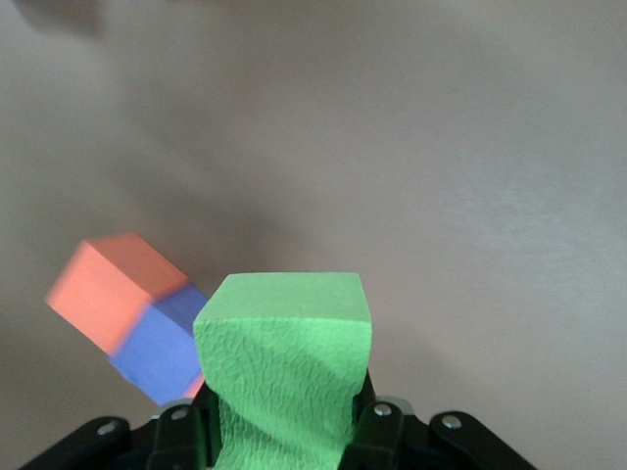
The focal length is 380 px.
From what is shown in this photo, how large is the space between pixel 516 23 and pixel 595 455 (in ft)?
1.06

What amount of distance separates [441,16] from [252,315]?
25.9 cm

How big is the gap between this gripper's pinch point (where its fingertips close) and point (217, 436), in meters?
0.04

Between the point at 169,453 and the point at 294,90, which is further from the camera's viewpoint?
the point at 294,90

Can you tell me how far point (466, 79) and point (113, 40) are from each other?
282mm

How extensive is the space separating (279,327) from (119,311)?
19.4 centimetres

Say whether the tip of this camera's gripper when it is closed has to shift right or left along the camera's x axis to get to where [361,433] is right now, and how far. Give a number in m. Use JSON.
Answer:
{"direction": "right", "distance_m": 0.023}

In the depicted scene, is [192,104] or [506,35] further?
[192,104]

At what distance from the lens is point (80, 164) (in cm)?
32.4

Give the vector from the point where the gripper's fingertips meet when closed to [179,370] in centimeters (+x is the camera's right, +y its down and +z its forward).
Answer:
(-8.5, 3.5, 10.2)

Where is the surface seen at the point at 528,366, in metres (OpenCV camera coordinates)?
(0.161, 0.099, 0.285)

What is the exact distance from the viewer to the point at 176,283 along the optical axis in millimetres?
301

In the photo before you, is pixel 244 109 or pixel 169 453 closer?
pixel 169 453

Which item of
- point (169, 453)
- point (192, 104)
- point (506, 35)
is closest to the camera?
point (169, 453)

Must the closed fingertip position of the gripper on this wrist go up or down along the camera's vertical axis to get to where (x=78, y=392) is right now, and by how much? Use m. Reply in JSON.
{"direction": "down", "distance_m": 0.085}

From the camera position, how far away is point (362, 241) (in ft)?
0.97

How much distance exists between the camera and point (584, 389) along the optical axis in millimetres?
281

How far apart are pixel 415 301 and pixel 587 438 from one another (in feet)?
0.54

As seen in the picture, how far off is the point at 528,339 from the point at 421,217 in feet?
0.40

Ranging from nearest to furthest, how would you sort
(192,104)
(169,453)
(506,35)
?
(169,453) → (506,35) → (192,104)

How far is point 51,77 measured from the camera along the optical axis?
1.051 feet

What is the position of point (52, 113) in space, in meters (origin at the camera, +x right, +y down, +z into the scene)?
(-0.227, -0.106, 0.323)

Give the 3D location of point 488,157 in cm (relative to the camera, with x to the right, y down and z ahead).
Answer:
(12.6, -5.8, 27.5)

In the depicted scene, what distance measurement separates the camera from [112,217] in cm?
32.5

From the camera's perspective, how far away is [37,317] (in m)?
0.35

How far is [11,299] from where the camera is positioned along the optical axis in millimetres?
350

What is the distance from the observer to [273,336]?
0.12 metres
